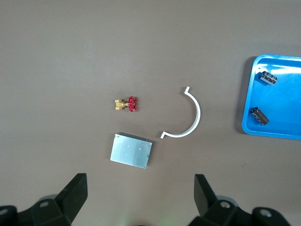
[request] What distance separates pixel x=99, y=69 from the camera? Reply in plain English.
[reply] Measured from the camera, pixel x=99, y=69 is 62.6 centimetres away.
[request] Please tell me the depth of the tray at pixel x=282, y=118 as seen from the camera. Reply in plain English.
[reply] The tray at pixel x=282, y=118 appears at a camera distance of 62.3 centimetres.
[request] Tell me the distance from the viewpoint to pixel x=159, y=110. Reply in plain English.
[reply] The z-distance from the camera to pixel x=159, y=110 is 64.0 centimetres.
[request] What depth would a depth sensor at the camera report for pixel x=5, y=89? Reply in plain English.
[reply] The z-distance from the camera to pixel x=5, y=89 is 65.1 centimetres.
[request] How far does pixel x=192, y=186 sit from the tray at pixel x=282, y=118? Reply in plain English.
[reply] The 3D distance between the tray at pixel x=282, y=118 and pixel x=192, y=186 comes to 39.5 centimetres.
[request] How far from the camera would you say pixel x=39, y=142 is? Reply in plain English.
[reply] Pixel x=39, y=142 lies at roughly 67.8 centimetres from the camera.
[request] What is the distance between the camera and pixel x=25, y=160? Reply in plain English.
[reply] Along the camera's viewing axis, pixel x=25, y=160 is 69.2 centimetres out.
